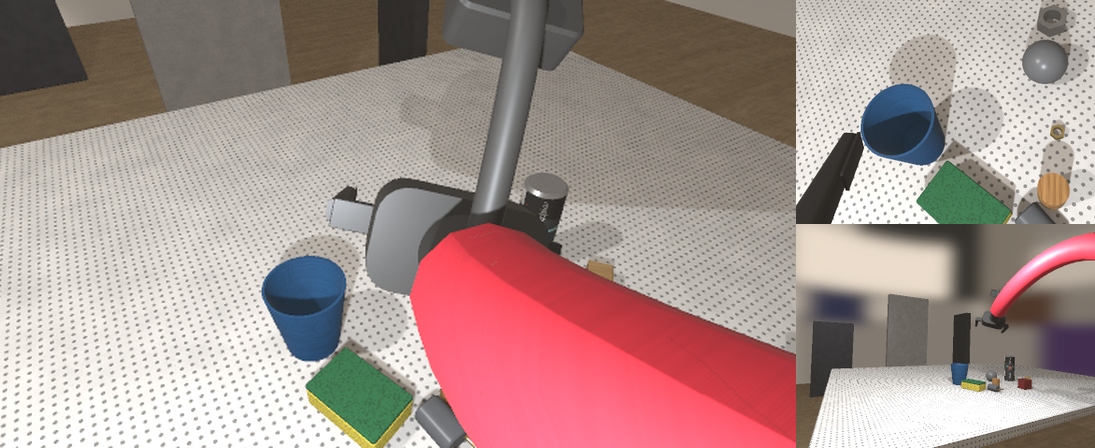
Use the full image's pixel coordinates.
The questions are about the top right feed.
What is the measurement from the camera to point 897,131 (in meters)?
0.42

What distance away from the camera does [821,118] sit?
494 mm

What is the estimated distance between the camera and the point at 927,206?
0.36 m

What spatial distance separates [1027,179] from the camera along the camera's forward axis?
37.9cm

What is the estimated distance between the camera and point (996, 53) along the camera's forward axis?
1.492 ft

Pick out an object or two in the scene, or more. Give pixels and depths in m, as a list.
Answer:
- nut (1057,128): 0.387 m
- cup (903,126): 0.427 m
- sponge (965,209): 0.353 m
- ball (1044,61): 0.370 m
- cylinder (1052,190): 0.325 m

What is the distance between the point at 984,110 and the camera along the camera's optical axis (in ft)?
1.40

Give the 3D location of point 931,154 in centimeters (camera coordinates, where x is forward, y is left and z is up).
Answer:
(38.2, 1.7, -5.0)

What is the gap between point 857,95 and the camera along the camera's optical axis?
1.616ft

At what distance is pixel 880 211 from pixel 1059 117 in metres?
0.26

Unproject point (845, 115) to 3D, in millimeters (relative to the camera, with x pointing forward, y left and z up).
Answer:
(484, 155, -5)

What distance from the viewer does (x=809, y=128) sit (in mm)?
493
